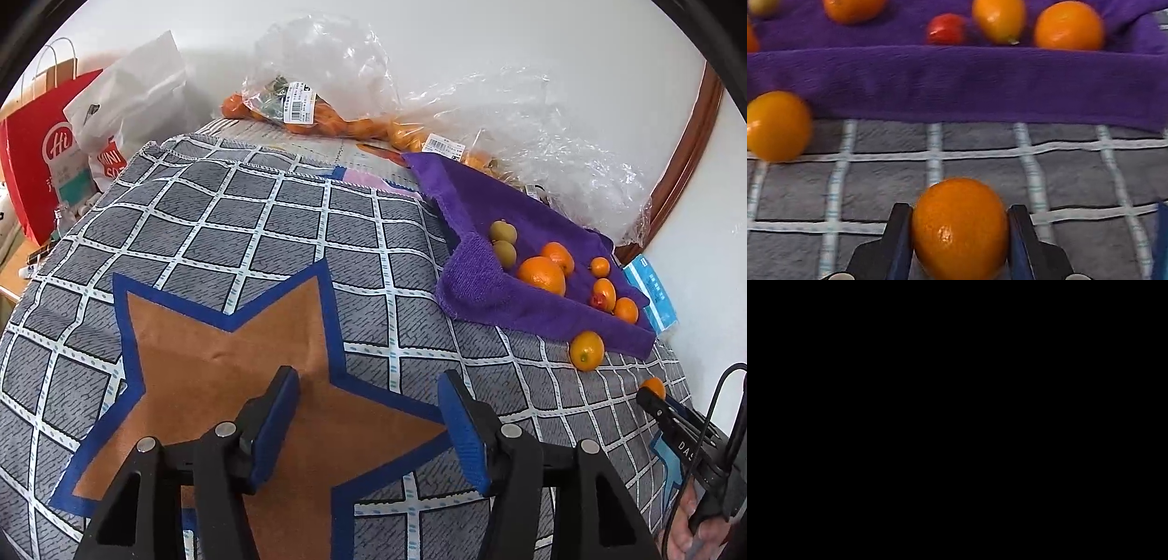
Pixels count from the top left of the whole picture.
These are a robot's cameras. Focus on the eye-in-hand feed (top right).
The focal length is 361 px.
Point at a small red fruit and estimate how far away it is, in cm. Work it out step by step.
Pixel: (946, 28)
Opposite edges: (927, 29), (966, 29)
Size in the image = 966 - 927 = 39 px
Real size ≈ 2.2 cm
Distance from the camera = focal length * real size / size in the image = 361 * 2.2 / 39 = 20.4 cm
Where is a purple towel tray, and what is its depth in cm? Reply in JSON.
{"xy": [895, 83], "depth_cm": 16.3}
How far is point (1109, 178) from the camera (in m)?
0.155
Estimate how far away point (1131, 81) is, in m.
0.163
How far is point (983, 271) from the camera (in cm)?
10.3
